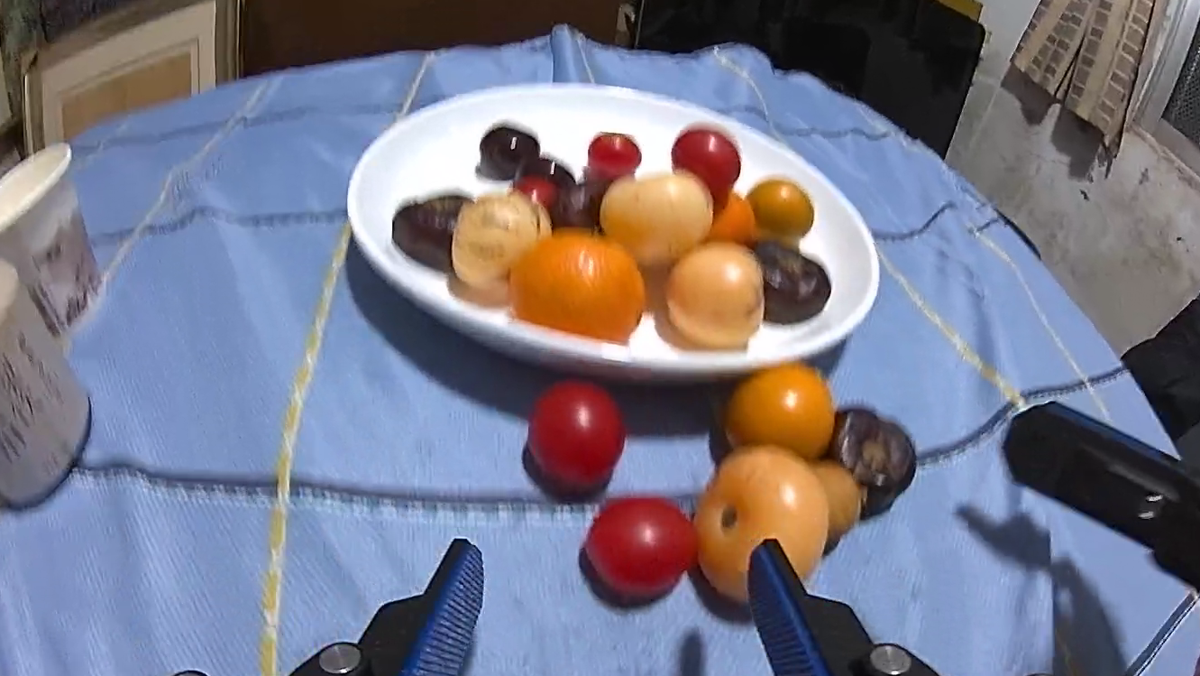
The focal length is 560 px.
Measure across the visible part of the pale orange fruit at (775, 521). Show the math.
Physical span ≈ 3.8 cm
Opposite edges: (696, 528), (829, 517)
Span in the image = sqrt((829 - 696)^2 + (528 - 517)^2) = 133 px
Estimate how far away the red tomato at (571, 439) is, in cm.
16.7
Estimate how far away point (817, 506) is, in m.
0.147
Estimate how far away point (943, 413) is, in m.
0.231
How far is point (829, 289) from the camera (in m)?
0.231
